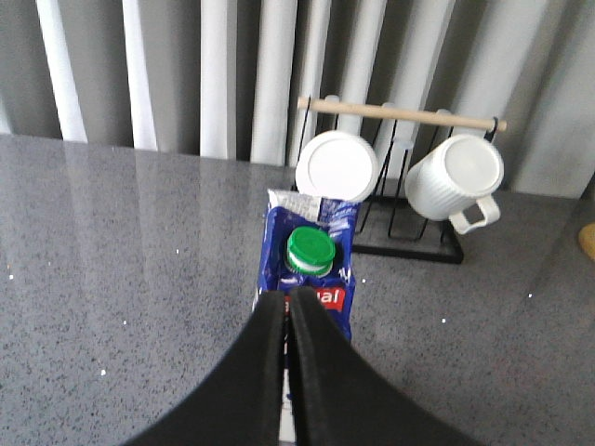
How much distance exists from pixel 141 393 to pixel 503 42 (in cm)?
60.6

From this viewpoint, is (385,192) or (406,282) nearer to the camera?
(406,282)

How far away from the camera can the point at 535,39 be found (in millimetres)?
637

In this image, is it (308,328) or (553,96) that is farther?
(553,96)

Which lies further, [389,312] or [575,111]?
[575,111]

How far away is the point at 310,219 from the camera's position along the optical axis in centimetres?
30.5

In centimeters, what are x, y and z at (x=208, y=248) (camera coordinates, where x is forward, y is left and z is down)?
(55.5, 10.8, 5.6)

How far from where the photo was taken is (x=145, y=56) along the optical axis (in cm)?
63.4

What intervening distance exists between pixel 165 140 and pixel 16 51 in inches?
9.90

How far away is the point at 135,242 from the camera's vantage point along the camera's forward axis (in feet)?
1.803

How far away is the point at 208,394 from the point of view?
0.069 m

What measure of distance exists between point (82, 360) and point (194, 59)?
1.475 feet

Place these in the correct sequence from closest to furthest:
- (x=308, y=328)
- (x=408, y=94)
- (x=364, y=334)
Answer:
1. (x=308, y=328)
2. (x=364, y=334)
3. (x=408, y=94)

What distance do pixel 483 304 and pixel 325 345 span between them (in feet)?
1.650

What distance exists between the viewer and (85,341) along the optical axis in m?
0.430

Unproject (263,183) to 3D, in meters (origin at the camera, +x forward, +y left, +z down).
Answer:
(0.691, 0.052, -0.029)

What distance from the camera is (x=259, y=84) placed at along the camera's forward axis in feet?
2.202

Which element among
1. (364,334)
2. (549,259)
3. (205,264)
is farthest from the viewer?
(549,259)

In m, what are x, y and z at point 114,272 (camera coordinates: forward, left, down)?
(0.505, 0.201, 0.077)

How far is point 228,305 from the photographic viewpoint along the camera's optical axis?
484 millimetres

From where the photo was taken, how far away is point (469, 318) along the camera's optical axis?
51.0 centimetres

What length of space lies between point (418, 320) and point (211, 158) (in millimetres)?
412

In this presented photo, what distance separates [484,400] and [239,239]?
31.9 centimetres
